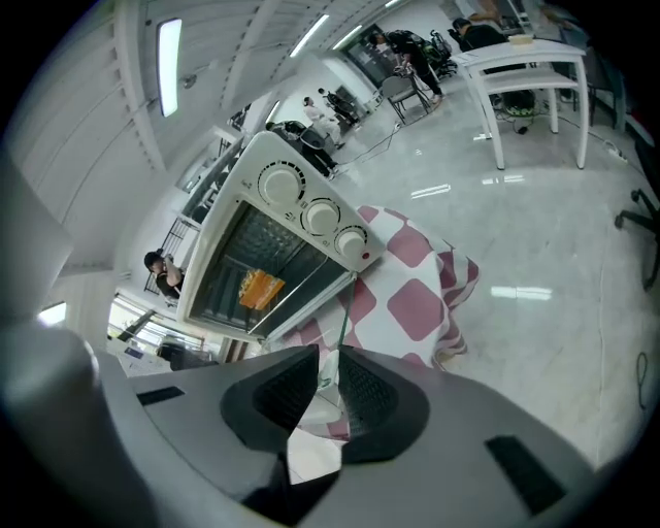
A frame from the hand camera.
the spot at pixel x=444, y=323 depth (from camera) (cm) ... 18.8
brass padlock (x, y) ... Not in view.
